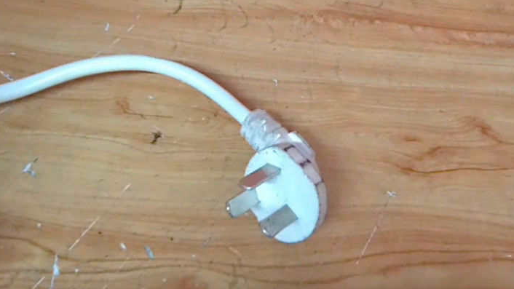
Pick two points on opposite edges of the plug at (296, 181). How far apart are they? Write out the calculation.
Physical span ≈ 2.8 cm
Edge pixels: (246, 171), (326, 188)
Apparent span = sqrt((326 - 246)^2 + (188 - 171)^2) = 82 px
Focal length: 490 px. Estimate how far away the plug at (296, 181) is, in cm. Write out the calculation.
Distance = focal length * physical span / apparent span = 490 * 2.8 / 82 = 16.7 cm
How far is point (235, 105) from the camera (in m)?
0.198
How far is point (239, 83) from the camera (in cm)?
22.5
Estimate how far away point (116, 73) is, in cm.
21.9
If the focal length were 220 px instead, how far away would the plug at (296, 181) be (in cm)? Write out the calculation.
Distance = focal length * physical span / apparent span = 220 * 2.8 / 82 = 7.5 cm
